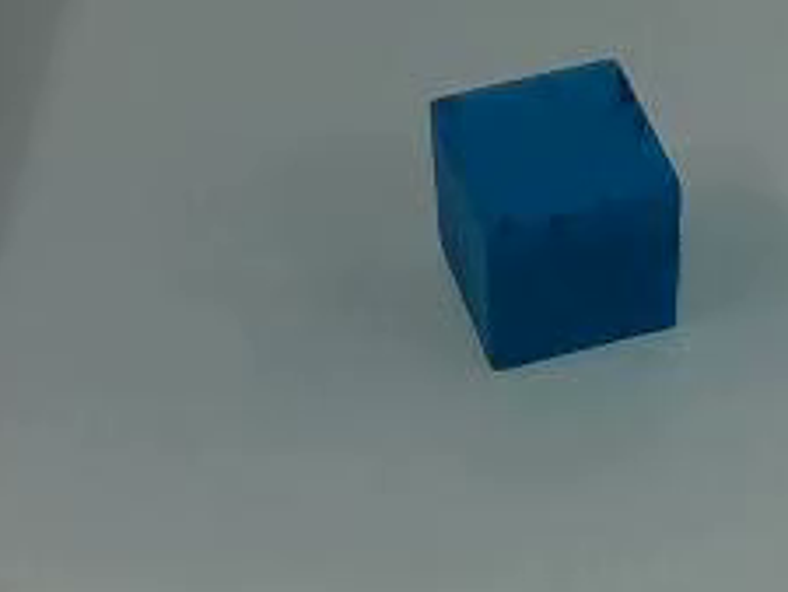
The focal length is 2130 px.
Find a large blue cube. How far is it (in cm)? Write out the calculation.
Pixel: (558, 183)
Endpoints: (526, 77), (593, 345)
Size in the image = sqrt((593 - 526)**2 + (345 - 77)**2) = 276 px
Real size ~ 6.8 cm
Depth = focal length * real size / size in the image = 2130 * 6.8 / 276 = 52.5 cm
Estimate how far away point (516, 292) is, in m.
0.510
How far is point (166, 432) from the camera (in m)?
0.520
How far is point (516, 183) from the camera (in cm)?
50.0
